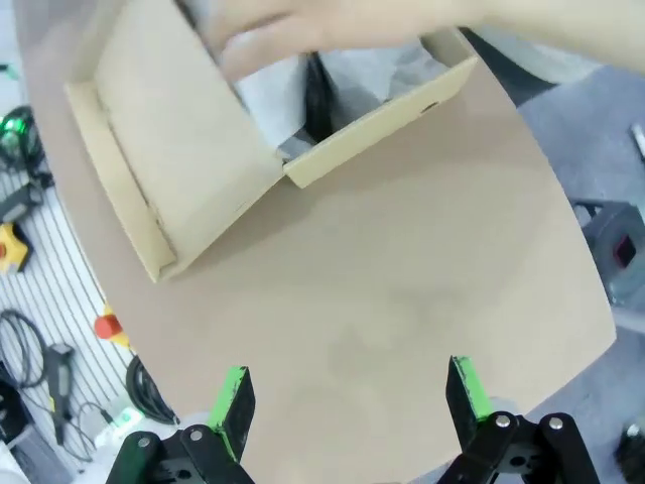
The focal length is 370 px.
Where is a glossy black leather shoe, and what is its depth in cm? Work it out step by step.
Position in the image: (317, 95)
Edges: (304, 97), (334, 97)
Apparent span = 334 - 304 = 30 px
Physical span ≈ 2.6 cm
Distance = focal length * physical span / apparent span = 370 * 2.6 / 30 = 32.1 cm
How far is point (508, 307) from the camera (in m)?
0.375
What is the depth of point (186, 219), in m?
0.365
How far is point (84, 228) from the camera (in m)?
0.464
